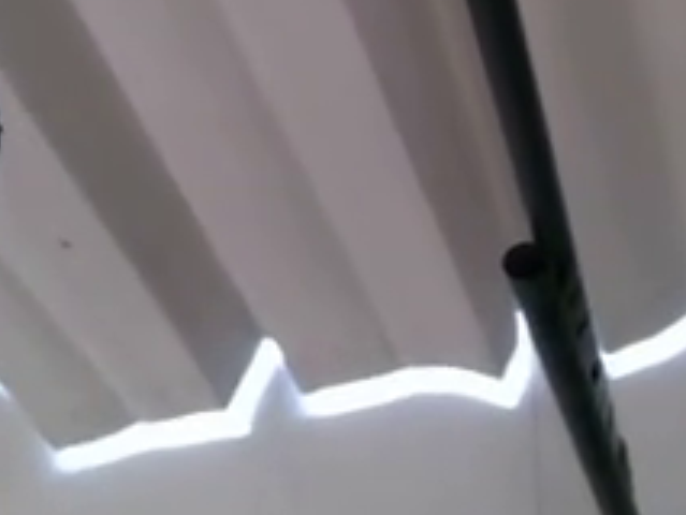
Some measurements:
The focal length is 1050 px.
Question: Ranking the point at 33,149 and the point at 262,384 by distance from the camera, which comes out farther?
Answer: point at 262,384

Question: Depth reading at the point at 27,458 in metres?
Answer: 1.46

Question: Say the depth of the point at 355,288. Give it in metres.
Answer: 1.29

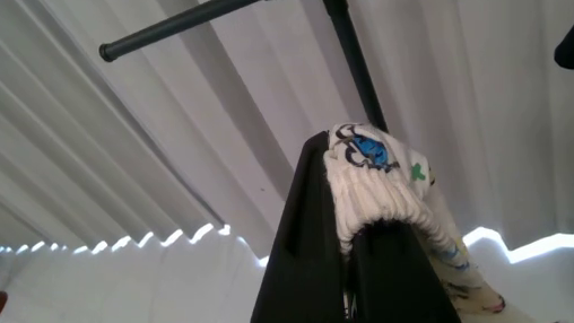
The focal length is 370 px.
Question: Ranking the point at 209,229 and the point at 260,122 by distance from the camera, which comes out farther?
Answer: point at 209,229

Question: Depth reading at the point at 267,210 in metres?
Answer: 1.41

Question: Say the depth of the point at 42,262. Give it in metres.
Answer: 2.23

